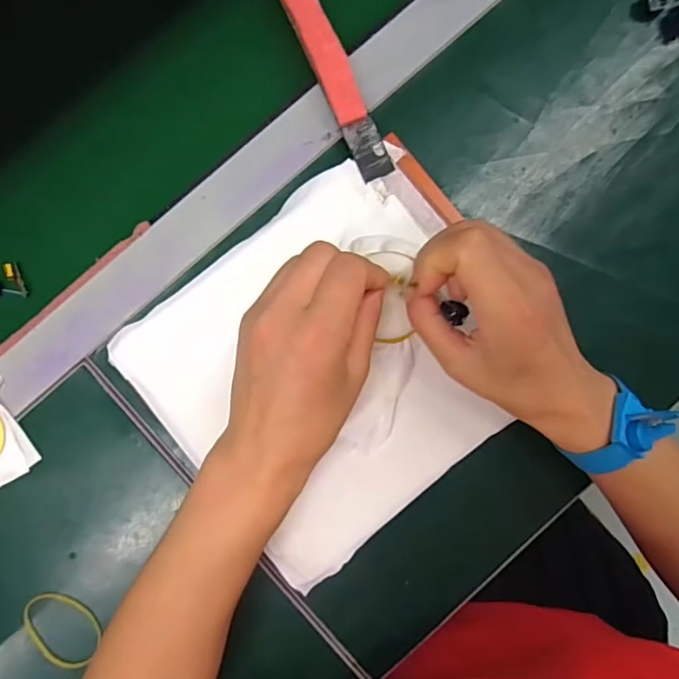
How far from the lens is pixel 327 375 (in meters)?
0.25

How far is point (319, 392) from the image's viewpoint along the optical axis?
0.813 feet

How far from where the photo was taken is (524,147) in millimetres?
356

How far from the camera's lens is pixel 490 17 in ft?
1.19

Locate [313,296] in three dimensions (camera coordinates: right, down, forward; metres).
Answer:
(-0.013, -0.021, 0.246)

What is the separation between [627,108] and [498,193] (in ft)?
0.35

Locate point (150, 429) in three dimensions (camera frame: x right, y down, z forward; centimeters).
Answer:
(-13.0, 6.2, 34.8)

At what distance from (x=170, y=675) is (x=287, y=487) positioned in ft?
0.38

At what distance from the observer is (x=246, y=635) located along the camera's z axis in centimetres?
34.3

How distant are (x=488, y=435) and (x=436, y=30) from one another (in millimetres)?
289

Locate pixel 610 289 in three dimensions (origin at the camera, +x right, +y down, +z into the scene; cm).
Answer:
(19.2, -3.6, 35.9)

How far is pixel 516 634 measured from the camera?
31.1 cm

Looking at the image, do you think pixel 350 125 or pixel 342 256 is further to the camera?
pixel 350 125

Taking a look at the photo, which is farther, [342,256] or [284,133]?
[284,133]

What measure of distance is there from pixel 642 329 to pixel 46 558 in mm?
452

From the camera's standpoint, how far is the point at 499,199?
35.6 centimetres

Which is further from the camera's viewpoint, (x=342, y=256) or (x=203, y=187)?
(x=203, y=187)

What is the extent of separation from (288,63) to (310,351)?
27.9 cm

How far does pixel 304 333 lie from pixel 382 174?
16.4 centimetres

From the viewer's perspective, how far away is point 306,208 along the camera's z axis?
1.133ft

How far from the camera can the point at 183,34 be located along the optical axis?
0.38 m
